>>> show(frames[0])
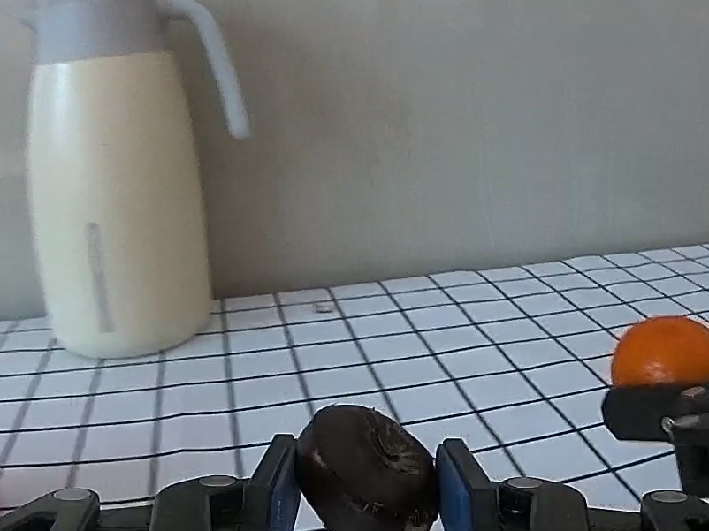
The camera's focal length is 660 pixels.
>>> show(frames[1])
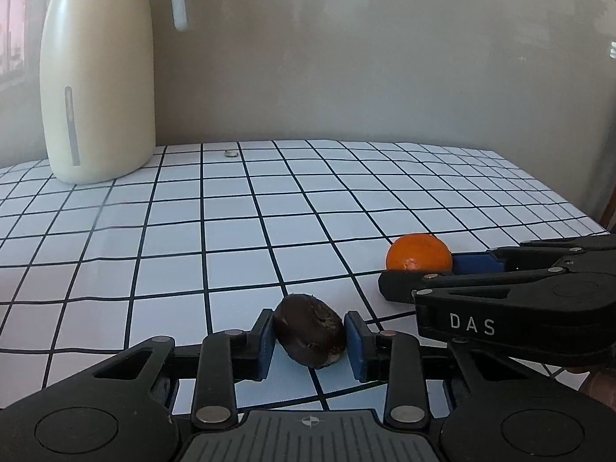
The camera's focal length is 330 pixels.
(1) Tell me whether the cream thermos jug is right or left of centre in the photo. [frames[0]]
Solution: left
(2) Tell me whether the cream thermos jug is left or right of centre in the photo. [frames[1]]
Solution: left
